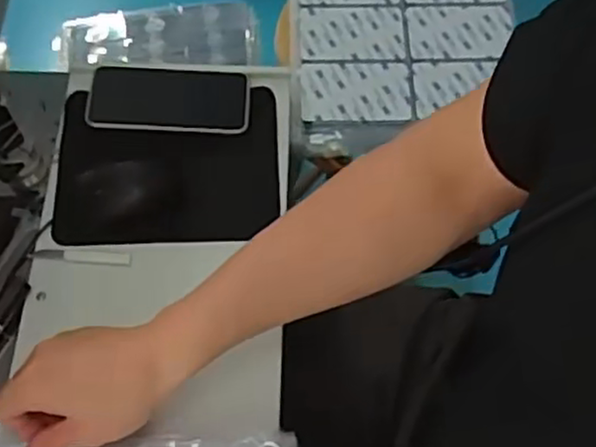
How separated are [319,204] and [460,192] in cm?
9.6

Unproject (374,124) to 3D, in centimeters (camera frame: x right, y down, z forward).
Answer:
(7.9, -10.2, 74.2)

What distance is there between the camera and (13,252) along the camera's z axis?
2.081ft

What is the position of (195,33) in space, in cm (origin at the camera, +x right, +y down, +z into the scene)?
(-17.1, -31.0, 116.0)

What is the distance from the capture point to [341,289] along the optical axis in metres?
0.50

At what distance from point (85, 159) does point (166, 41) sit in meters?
0.54

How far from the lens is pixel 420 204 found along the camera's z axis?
1.583 ft

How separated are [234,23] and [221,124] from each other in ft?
1.76

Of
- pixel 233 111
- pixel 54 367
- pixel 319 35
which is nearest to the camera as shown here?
pixel 54 367

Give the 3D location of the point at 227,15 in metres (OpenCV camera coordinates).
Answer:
(-0.121, -0.347, 1.190)

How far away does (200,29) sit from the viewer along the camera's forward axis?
3.819 feet

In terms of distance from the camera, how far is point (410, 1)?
0.83 m

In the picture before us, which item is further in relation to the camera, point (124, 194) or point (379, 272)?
point (124, 194)

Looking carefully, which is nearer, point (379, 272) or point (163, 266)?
point (379, 272)

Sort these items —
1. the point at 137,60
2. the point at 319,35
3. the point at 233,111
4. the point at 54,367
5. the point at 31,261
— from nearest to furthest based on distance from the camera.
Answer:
the point at 54,367 < the point at 31,261 < the point at 233,111 < the point at 319,35 < the point at 137,60

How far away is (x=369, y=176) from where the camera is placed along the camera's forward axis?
487 mm

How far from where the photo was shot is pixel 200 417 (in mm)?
542

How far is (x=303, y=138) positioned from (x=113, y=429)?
0.38 metres

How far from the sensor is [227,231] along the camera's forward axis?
650 millimetres

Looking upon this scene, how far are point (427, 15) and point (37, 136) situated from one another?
44.7cm

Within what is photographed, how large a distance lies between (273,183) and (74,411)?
28.6cm

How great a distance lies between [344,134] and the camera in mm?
741

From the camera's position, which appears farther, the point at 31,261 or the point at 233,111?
the point at 233,111
